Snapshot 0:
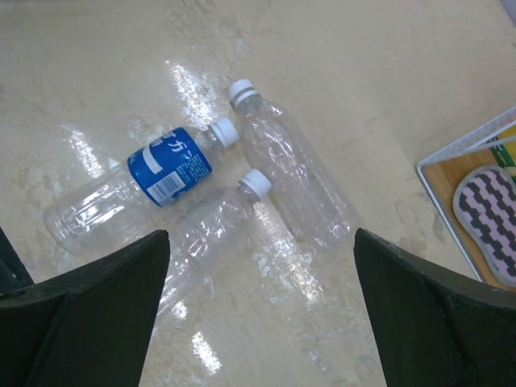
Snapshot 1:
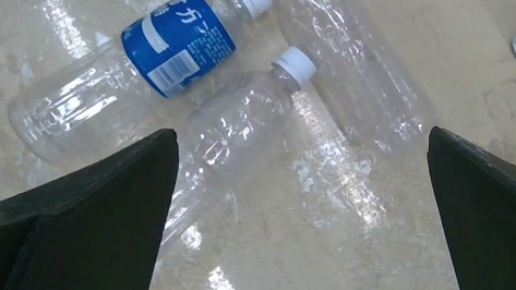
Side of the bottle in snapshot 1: left.
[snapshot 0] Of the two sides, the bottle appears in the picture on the left.
